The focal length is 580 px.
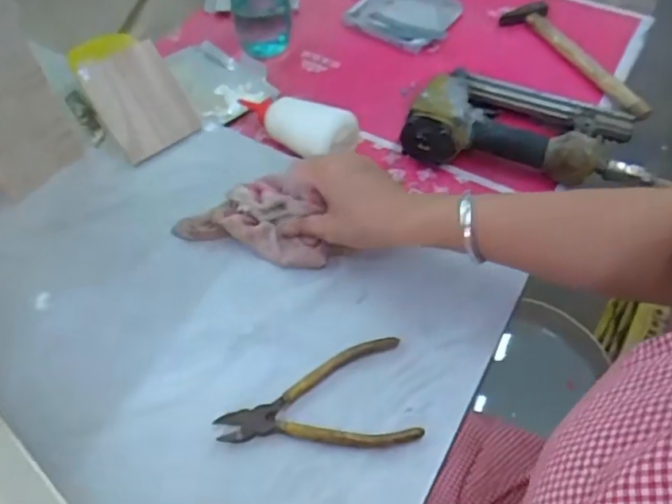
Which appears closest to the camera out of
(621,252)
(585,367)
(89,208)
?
(621,252)

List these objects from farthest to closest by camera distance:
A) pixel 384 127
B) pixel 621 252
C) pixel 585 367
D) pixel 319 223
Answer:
1. pixel 585 367
2. pixel 384 127
3. pixel 319 223
4. pixel 621 252

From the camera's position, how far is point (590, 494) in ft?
0.754

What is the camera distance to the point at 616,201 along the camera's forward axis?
42.3 centimetres

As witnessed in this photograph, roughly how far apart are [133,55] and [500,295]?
44.4 cm

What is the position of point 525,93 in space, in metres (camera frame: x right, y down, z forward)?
(0.225, -0.189, 0.675)

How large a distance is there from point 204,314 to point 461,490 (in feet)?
0.872

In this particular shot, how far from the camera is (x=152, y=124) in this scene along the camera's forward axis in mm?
620

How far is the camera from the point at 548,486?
0.260 m

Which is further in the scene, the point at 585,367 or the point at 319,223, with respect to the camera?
the point at 585,367

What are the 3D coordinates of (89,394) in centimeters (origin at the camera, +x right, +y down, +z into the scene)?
(-19.8, 11.4, 47.1)

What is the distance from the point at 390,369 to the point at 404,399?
0.027m

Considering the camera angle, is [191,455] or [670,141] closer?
[191,455]

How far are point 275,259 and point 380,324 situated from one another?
11.6 centimetres

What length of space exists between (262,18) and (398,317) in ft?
1.589

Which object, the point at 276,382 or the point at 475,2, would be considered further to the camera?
the point at 475,2

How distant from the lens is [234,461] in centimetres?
43.9

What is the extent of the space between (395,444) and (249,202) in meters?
0.255

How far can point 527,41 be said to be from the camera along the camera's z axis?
79.3 cm

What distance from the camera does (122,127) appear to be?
0.608 m

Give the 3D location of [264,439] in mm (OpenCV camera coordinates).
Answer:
(-54, 141, 446)

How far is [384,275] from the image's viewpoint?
0.528m

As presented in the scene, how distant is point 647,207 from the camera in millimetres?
408
